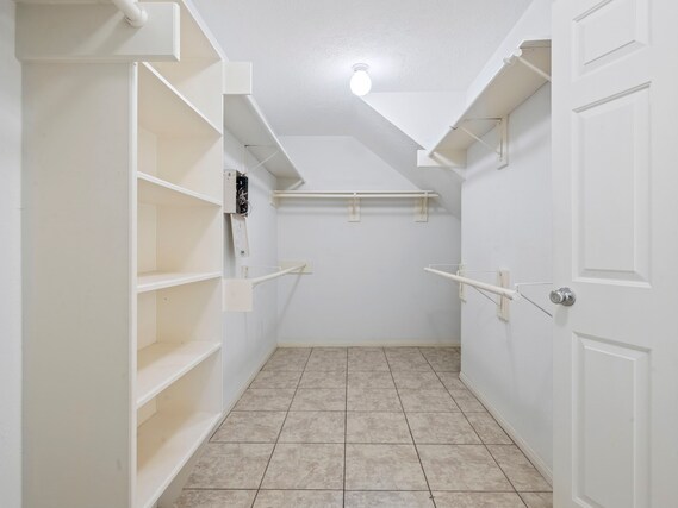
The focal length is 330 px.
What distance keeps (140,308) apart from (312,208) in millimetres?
2617

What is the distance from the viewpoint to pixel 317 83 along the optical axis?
8.36ft

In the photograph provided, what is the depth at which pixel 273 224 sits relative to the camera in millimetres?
3621

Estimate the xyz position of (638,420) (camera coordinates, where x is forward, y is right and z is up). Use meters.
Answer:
(0.99, 0.92, -0.51)

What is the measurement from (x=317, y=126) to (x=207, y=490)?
3.17 metres

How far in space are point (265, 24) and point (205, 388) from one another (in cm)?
193

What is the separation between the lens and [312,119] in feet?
10.8

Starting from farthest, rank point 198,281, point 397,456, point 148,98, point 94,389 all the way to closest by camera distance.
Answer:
point 397,456
point 198,281
point 148,98
point 94,389

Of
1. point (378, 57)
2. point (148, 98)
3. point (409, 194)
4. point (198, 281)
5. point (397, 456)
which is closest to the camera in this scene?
point (148, 98)

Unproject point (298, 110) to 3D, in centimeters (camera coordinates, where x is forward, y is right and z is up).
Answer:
(307, -38, 135)

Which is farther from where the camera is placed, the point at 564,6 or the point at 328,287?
the point at 328,287

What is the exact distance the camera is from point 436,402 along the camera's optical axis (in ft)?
7.68

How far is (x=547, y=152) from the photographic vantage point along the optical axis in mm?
1541

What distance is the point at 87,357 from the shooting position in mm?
875

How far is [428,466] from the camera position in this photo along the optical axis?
1634mm

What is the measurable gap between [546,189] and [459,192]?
1.65 metres

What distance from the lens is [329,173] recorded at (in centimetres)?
377

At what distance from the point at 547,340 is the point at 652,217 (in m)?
0.80

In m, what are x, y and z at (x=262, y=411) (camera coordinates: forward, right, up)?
(2.23, -0.52, -1.07)

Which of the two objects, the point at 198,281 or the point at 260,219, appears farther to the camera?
the point at 260,219

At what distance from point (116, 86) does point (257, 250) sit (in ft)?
6.99

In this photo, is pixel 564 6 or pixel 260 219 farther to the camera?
pixel 260 219

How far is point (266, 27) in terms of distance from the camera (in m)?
1.87
